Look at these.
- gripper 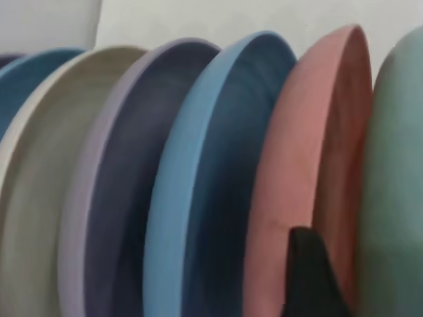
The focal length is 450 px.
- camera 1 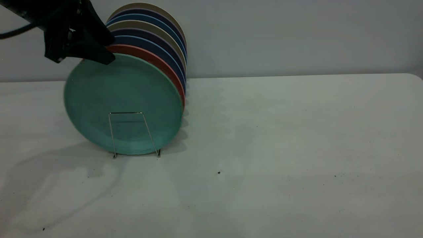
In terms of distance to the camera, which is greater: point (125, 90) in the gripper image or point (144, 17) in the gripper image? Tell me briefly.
Probably point (144, 17) in the gripper image.
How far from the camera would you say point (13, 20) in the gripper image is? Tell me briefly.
Maybe 365 mm.
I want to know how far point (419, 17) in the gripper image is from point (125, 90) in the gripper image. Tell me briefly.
Best guess: 260 mm.
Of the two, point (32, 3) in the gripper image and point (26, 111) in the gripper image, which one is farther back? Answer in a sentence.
Point (32, 3) in the gripper image sits farther back.
